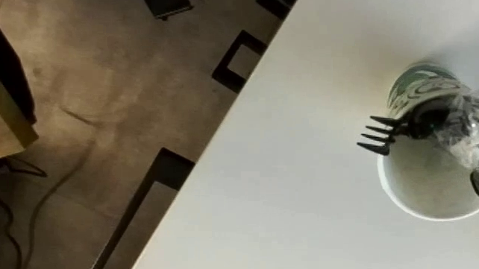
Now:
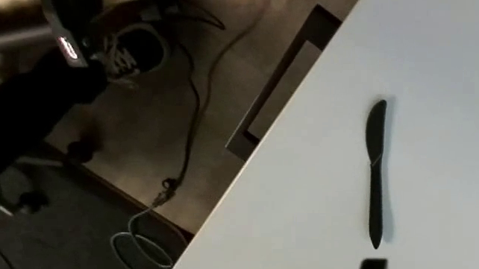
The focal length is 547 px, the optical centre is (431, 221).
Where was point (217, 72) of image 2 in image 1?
[40, 219]
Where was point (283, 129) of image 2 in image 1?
[146, 268]
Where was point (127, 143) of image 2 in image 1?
out of view
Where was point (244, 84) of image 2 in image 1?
[74, 227]
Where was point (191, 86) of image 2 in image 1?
[9, 239]
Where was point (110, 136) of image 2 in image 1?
out of view
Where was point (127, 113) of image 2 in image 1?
out of view
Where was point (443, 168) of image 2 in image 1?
out of view
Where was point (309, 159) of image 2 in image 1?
out of view
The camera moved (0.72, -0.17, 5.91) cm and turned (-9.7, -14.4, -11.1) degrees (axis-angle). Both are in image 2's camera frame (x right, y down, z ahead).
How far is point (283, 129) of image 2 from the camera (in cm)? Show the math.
Same point in image 1: (146, 268)
Lens distortion: small
Corrected for the turn = (146, 268) rotated by (9.7, 14.4, 11.1) degrees = (307, 137)
Parallax in x = 307 - 283 = 24 px
Pixels from centre = 307 - 431 = -124 px
Depth = (focal length * move right - pixels from centre * move ahead) / parallax = (547 * 0.72 - (-124) * 5.91) / 24 = (393.84 - (-732.84)) / 24 = 1126.68 / 24 = 46.9 cm
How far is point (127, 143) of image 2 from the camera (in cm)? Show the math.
Same point in image 1: out of view, so can't triangulate
Depth by eye ~ 177.7 cm
